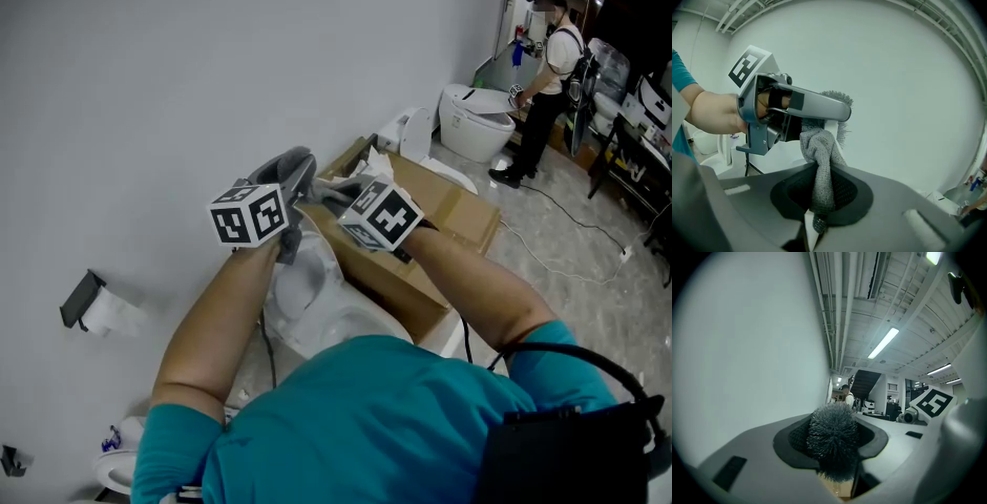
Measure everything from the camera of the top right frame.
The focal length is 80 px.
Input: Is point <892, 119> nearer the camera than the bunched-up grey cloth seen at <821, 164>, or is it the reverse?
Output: the bunched-up grey cloth seen at <821, 164>
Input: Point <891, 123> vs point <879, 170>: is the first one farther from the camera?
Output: no
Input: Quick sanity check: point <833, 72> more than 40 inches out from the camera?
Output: no
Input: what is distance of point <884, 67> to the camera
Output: about 16.9 inches
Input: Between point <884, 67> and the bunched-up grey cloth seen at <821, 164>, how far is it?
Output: about 26.4 inches
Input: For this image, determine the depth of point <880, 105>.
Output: about 19.5 inches
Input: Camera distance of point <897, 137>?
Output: about 20.5 inches
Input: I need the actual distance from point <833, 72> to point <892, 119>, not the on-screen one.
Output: about 20.7 inches
